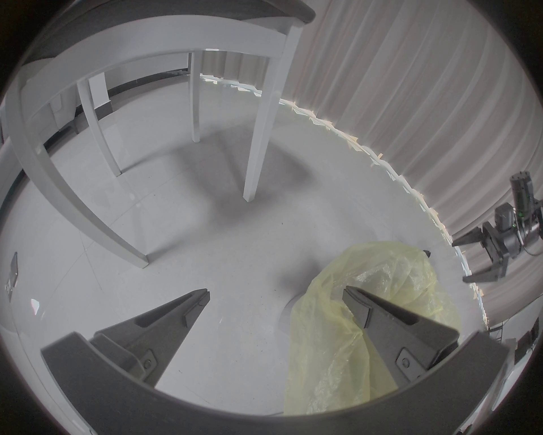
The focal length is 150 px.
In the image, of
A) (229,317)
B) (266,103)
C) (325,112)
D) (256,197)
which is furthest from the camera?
(325,112)

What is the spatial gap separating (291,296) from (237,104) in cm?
115.9

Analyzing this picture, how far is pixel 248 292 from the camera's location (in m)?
0.31

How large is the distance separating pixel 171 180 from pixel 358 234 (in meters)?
0.67

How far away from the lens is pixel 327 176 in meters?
0.62

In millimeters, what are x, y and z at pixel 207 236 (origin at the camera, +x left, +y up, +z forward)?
(164, -46, 351)

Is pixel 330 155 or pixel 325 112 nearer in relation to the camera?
pixel 330 155

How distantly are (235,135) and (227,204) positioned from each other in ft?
1.30

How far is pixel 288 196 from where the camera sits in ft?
1.62

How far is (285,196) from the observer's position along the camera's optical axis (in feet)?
1.61

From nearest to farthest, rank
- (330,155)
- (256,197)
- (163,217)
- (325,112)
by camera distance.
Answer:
(163,217) → (256,197) → (330,155) → (325,112)

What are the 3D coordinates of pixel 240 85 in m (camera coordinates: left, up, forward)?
(0.323, 1.338, 1.141)

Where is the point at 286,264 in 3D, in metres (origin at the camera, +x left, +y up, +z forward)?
(-0.036, -0.119, 0.369)

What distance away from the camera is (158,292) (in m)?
0.25

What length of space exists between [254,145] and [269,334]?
411mm

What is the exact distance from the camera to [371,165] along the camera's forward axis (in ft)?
2.90

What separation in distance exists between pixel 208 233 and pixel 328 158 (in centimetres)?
68.5

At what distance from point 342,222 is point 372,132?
88.9cm

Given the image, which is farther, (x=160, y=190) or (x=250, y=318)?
(x=160, y=190)

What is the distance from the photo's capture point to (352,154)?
0.87 meters

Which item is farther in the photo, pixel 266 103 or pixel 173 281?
pixel 173 281

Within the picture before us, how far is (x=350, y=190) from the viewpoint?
623mm

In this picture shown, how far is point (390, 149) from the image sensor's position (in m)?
0.84
